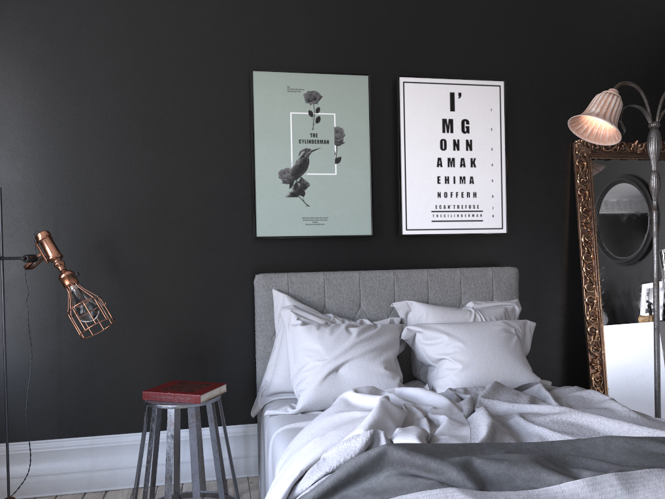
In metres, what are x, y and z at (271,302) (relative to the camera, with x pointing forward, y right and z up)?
(3.59, -0.38, -0.33)

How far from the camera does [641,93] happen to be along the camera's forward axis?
11.6 ft

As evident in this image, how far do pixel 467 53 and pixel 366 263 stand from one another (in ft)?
5.30

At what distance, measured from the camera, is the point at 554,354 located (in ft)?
13.6

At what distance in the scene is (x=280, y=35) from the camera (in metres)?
3.78

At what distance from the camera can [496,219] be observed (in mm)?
4017

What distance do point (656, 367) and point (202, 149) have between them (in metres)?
3.12

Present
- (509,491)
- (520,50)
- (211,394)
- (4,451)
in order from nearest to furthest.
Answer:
1. (509,491)
2. (211,394)
3. (4,451)
4. (520,50)

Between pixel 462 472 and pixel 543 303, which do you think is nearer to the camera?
pixel 462 472

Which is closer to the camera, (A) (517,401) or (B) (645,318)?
(A) (517,401)

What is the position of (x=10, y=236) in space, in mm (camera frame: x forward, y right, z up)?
(3453, -1915, 77)

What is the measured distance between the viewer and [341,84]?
3.81 metres

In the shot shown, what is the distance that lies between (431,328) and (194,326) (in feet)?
4.84

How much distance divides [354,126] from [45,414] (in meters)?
2.62

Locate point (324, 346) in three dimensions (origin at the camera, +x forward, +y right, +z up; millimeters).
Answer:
(3137, -41, -529)

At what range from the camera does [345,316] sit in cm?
366

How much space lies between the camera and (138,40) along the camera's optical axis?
11.8ft

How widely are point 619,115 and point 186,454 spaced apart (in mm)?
3341

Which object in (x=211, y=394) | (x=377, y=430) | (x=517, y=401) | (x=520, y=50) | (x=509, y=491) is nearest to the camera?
(x=509, y=491)

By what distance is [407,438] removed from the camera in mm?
2066

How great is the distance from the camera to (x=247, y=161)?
12.2 feet

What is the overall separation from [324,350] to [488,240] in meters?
1.59

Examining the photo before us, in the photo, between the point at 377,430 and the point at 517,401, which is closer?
the point at 377,430
